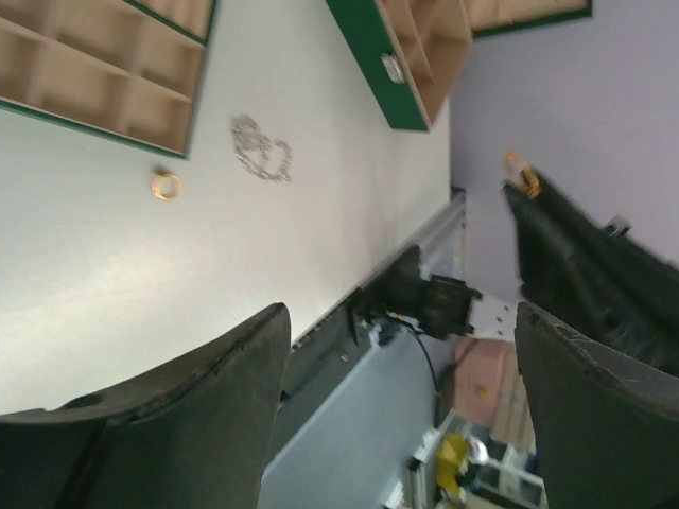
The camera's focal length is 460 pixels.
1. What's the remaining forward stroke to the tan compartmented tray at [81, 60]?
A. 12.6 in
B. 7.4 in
B
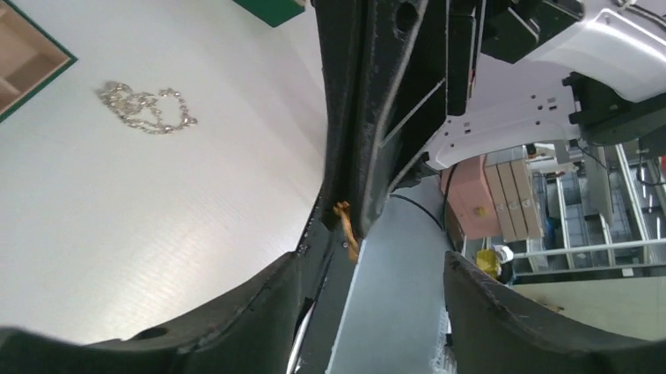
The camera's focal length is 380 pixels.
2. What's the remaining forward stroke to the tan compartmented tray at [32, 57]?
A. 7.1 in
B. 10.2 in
A
